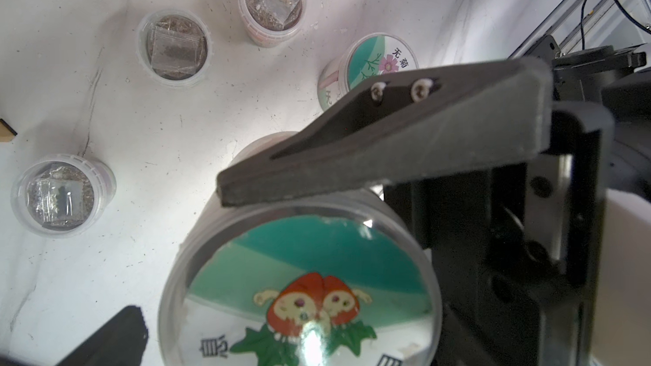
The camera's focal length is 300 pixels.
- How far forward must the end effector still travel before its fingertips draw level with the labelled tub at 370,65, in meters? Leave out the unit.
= 0.236
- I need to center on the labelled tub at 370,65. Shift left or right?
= right
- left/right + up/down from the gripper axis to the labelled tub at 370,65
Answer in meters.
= right: 0.076, up: 0.031
